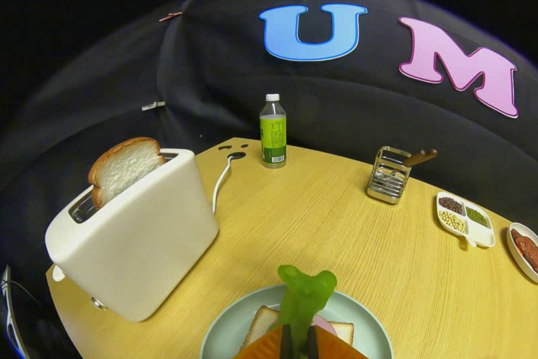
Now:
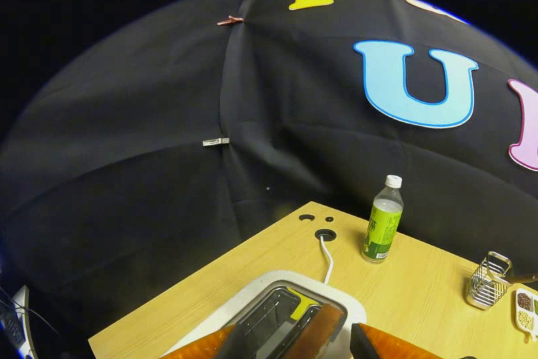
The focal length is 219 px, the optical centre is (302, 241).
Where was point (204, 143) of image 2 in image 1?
[143, 108]
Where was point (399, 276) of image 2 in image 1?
[294, 177]
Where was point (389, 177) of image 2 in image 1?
[269, 95]
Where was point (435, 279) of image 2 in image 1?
[334, 177]
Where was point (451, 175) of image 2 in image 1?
[346, 94]
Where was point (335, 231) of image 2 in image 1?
[246, 152]
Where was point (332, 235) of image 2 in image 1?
[242, 155]
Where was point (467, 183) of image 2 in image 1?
[363, 99]
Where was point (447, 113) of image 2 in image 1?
[333, 47]
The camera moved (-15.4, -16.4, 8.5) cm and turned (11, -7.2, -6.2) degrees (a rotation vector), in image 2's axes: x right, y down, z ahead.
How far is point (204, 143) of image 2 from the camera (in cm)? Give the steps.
In image 1: (143, 108)
Lens distortion: too large to triangulate
Depth by eye ≈ 63.9 cm
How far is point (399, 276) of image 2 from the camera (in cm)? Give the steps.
In image 1: (294, 177)
Lens distortion: too large to triangulate
Depth by eye ≈ 44.3 cm
